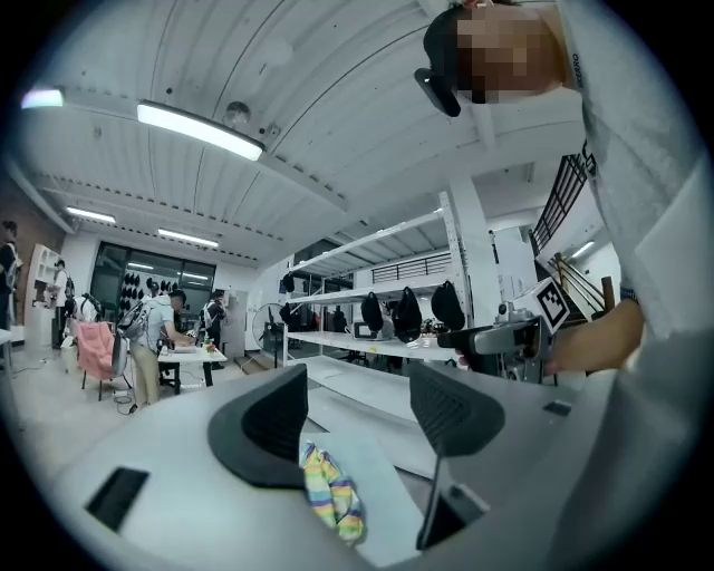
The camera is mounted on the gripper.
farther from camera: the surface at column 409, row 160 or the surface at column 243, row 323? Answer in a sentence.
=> Of the surface at column 409, row 160 and the surface at column 243, row 323, the one farther from the camera is the surface at column 243, row 323.
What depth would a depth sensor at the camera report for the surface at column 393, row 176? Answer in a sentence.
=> Along the camera's viewing axis, the surface at column 393, row 176 is 1.83 meters out.
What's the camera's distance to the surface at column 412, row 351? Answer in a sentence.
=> The camera is separated from the surface at column 412, row 351 by 0.93 meters.
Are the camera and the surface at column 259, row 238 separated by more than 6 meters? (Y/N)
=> N
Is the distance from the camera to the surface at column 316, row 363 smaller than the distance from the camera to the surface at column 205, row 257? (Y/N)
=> Y
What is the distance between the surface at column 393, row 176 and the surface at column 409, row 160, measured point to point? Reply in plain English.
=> Straight-line distance, the surface at column 393, row 176 to the surface at column 409, row 160: 0.31 meters.
